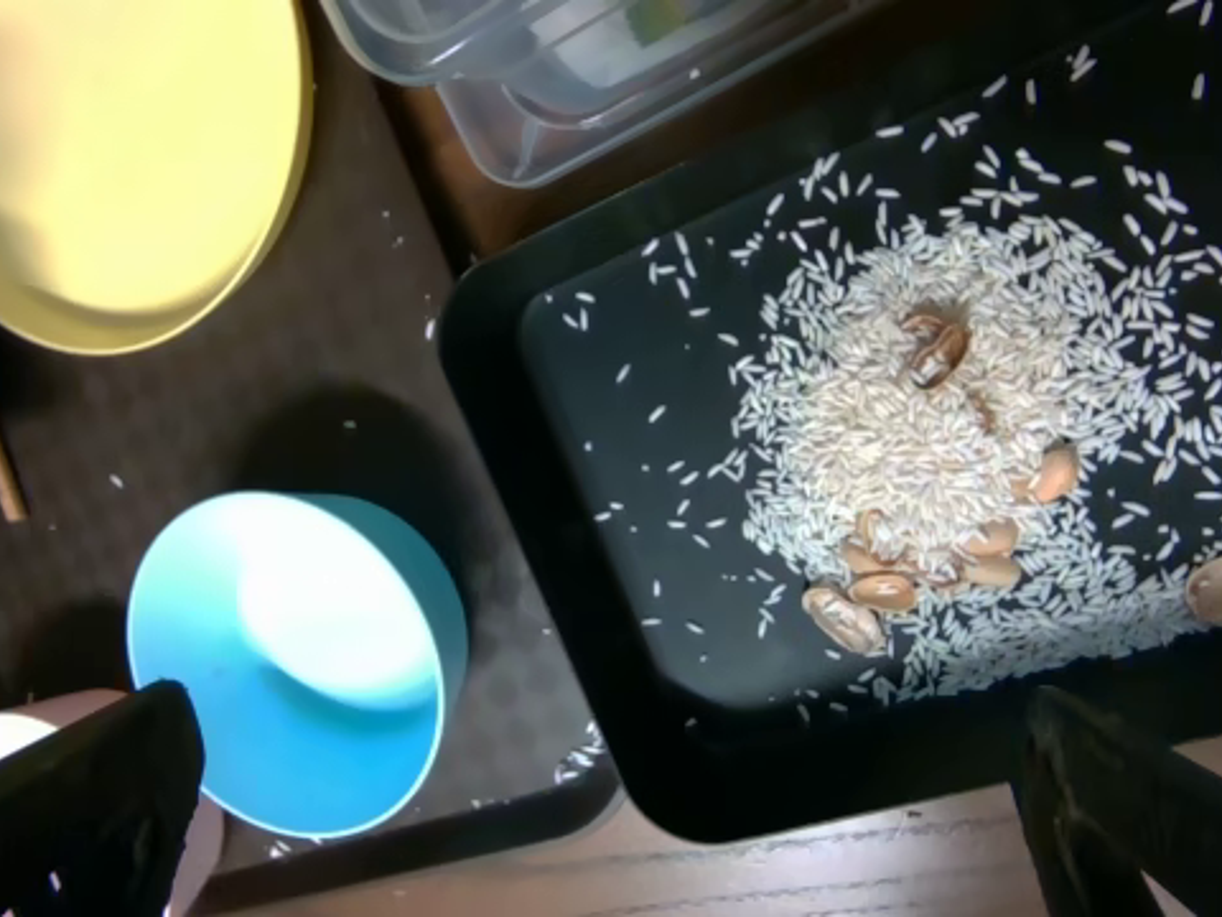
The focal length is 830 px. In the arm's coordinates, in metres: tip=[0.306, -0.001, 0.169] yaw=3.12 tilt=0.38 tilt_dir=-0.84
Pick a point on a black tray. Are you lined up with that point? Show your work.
Black tray: at (630, 431)
Where the gripper would land: (744, 483)
Gap right in the picture ≈ -0.037 m
Gap up in the picture ≈ 0.015 m
Picture right, in the arm's axes = (cos(yaw), sin(yaw)) = (cos(3.12), sin(3.12)) = (-1.000, 0.022)
Picture up, in the arm's axes = (-sin(yaw), cos(yaw)) = (-0.022, -1.000)
Move = gap right · picture right + gap up · picture up = -0.037 · (-1.000, 0.022) + 0.015 · (-0.022, -1.000) = (0.037, -0.016) m
Goal = tip + move = (0.306, -0.001) + (0.037, -0.016) = (0.343, -0.017) m
Length of the move = √(0.037² + (-0.016)²) = 0.040 m
Lined up (within 0.02 m)? 0.040 ≥ 0.02, so no
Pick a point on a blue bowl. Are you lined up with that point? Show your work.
Blue bowl: at (299, 663)
Where the gripper would land: (744, 483)
Gap right in the picture ≈ -0.168 m
Gap up in the picture ≈ -0.082 m
Picture right, in the arm's axes = (cos(yaw), sin(yaw)) = (cos(3.12), sin(3.12)) = (-1.000, 0.022)
Picture up, in the arm's axes = (-sin(yaw), cos(yaw)) = (-0.022, -1.000)
Move = gap right · picture right + gap up · picture up = -0.168 · (-1.000, 0.022) + (-0.082) · (-0.022, -1.000) = (0.170, 0.078) m
Goal = tip + move = (0.306, -0.001) + (0.170, 0.078) = (0.476, 0.077) m
Length of the move = √(0.170² + 0.078²) = 0.187 m
Lined up (within 0.02 m)? 0.187 ≥ 0.02, so no
